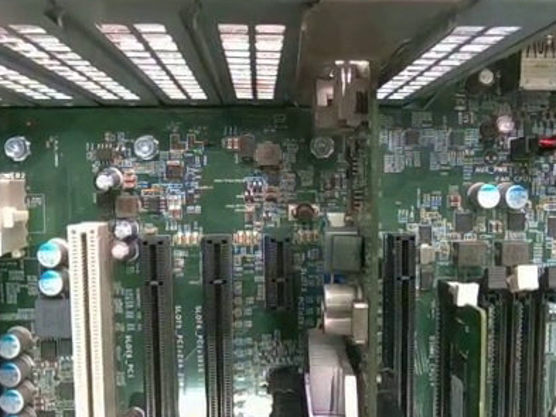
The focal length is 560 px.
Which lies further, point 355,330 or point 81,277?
point 81,277

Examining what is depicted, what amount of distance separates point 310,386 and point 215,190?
3.25 inches

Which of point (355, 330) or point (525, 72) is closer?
point (355, 330)

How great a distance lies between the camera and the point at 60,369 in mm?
188

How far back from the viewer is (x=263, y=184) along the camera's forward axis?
18.8 centimetres

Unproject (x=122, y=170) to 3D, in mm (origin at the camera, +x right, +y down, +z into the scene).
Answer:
(-51, -13, 187)

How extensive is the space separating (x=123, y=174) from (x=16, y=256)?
0.044 meters

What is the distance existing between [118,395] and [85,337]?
26 mm

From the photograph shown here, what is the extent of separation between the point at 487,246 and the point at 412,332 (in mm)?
39

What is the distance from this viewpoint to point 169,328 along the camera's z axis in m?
0.188

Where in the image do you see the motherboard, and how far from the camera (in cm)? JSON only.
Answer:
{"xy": [188, 175], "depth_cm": 18.7}

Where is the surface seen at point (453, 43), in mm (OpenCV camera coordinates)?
(34, -32, 106)

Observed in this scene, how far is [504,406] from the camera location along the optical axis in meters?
0.191

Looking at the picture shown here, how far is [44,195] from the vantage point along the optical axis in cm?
18.6

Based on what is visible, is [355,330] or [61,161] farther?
[61,161]

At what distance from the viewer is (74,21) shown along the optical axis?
0.092 metres

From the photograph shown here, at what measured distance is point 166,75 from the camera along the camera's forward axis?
0.137 meters

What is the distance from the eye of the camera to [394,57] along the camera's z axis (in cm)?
12.1
